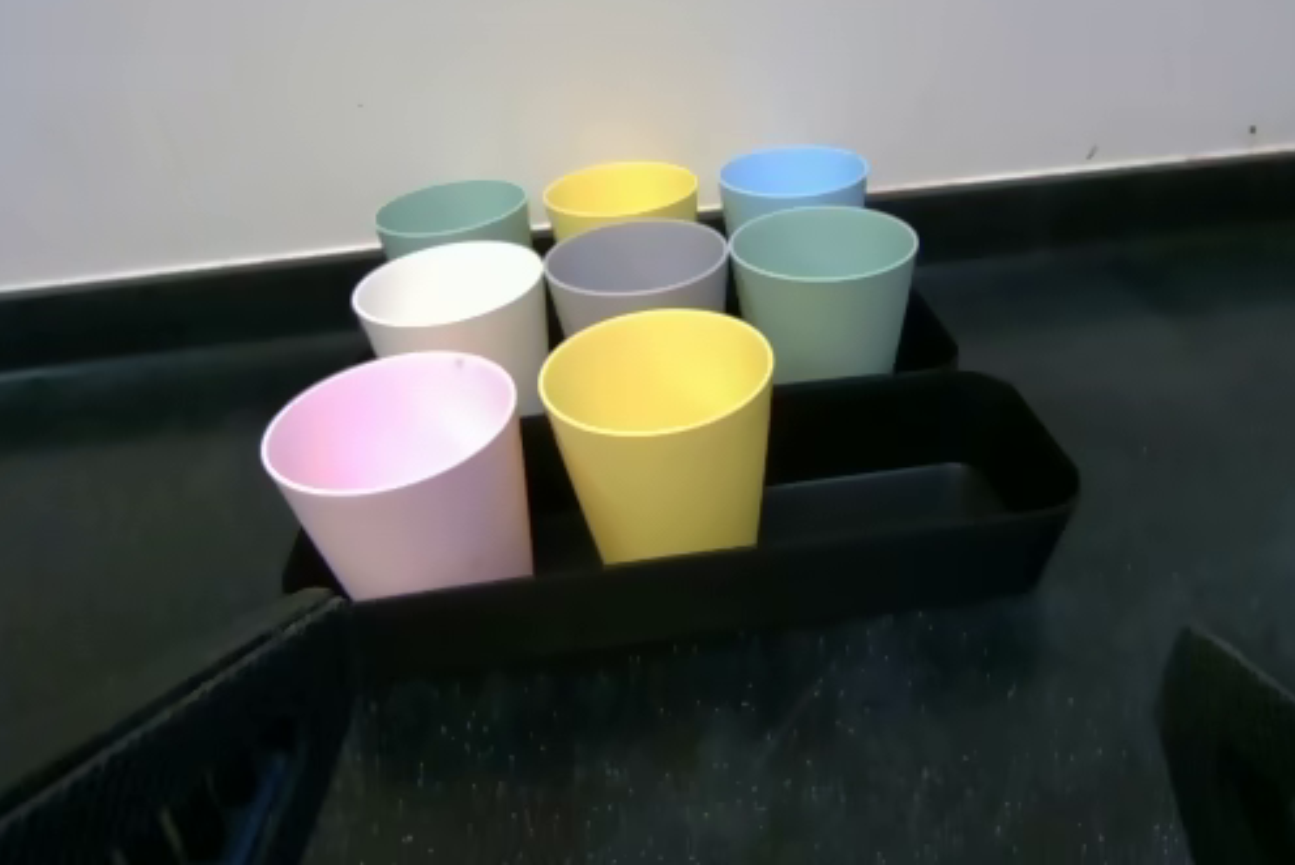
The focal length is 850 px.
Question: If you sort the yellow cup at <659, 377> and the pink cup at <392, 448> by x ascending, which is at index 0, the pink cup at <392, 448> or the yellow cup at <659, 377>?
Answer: the pink cup

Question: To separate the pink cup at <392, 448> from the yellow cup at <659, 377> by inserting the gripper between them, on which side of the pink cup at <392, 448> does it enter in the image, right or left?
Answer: right

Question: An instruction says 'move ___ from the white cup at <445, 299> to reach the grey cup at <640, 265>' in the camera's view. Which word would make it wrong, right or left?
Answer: left

